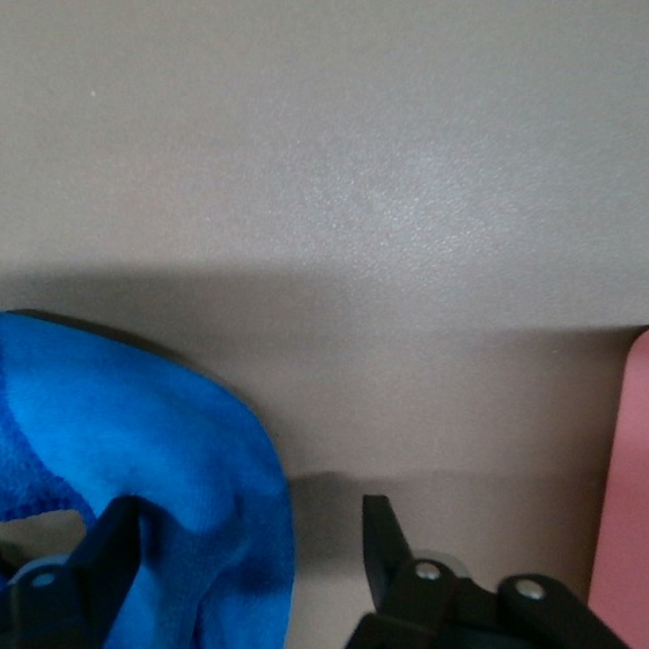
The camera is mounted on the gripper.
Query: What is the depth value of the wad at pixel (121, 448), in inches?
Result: 5.5 inches.
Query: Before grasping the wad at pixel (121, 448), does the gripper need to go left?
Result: Yes.
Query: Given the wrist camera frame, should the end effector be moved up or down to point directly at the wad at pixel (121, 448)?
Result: Up, as the camera sees it.
